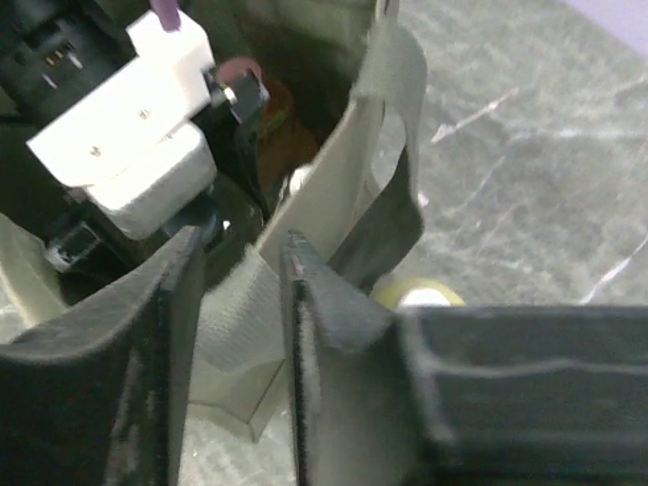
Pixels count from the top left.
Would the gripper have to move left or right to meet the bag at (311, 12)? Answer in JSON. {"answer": "right"}
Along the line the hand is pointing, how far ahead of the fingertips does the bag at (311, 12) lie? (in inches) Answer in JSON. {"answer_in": 6.8}
